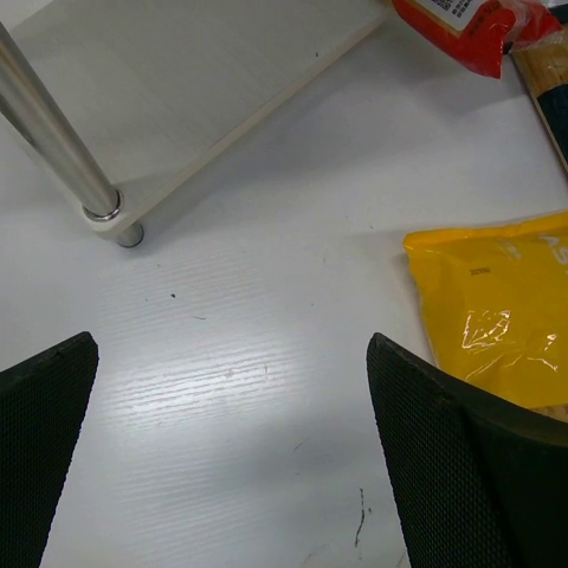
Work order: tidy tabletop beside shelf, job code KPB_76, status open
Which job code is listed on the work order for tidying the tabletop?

The job code listed is KPB_76.

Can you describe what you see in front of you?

I see a white, scuffed surface between two black gripper fingers, with a pale shelf on a metal leg at the upper left, a yellow packet on the right, and a red package and a brown item towards the upper right.

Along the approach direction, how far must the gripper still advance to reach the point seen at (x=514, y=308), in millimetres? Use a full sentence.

The gripper's remaining advance to be level with the point seen at (x=514, y=308) is 116 mm.

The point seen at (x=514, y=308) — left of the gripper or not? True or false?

false

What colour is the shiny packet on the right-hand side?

The packet is yellow.

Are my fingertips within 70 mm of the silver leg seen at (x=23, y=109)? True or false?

false

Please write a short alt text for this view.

A gripper over a white tabletop with a metal-legged shelf and some packets.

